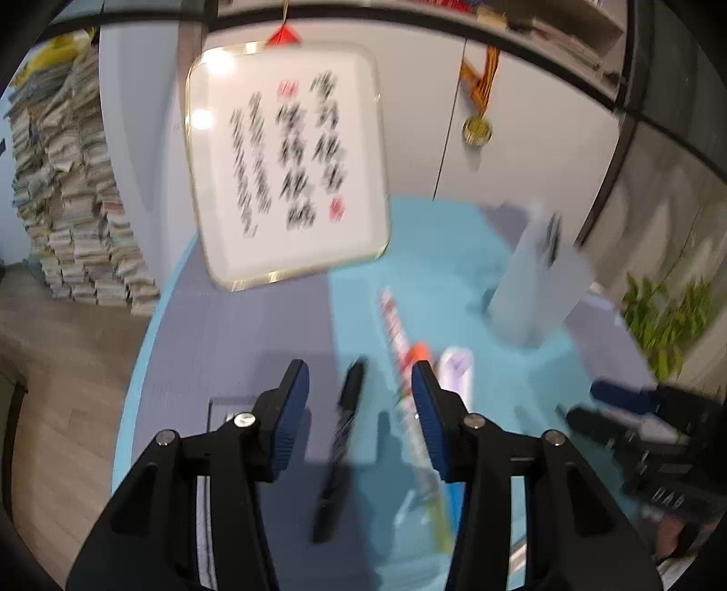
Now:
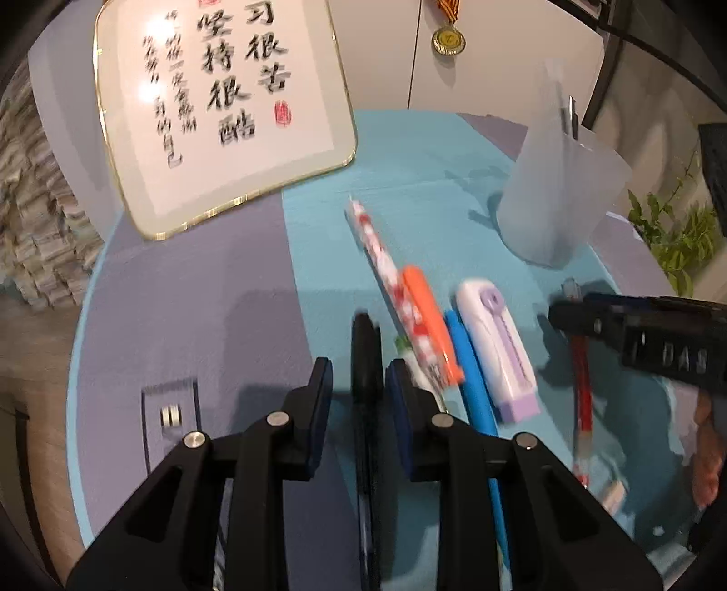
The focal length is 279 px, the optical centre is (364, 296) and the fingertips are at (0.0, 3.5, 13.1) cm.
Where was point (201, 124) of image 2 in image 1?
[274, 209]
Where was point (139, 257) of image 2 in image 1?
[208, 298]
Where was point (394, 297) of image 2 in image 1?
[401, 365]
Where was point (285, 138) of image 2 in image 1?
[335, 230]
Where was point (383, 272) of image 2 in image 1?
[397, 346]
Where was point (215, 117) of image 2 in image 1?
[285, 205]
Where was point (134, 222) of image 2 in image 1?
[209, 270]
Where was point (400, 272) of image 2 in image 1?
[410, 347]
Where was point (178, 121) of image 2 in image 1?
[256, 200]
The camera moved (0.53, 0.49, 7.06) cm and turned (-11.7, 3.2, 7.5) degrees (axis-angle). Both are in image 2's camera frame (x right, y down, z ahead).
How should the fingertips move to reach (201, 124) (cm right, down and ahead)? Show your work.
Same point in image 1: (274, 209)
Lens distortion: too large to triangulate
Estimated depth ~ 14.5 cm
Right of the camera ~ -11.6 cm
Down from the camera ~ -12.2 cm
Offset = (right, down, depth) - fingertips = (-11.6, -12.2, 14.5) - (0.0, 3.5, 13.1) = (-11.6, -15.7, 1.4) cm
Would closing now pinch that exact spot? no
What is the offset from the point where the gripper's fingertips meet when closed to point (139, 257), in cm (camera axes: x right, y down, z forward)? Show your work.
Same point in image 1: (208, 298)
Lens distortion: too large to triangulate
Estimated depth ~ 15.8 cm
Right of the camera ~ -17.0 cm
Down from the camera ~ -2.9 cm
Offset = (right, down, depth) - fingertips = (-17.0, -2.9, 15.8) - (0.0, 3.5, 13.1) = (-17.0, -6.4, 2.7) cm
Would closing now pinch that exact spot? no
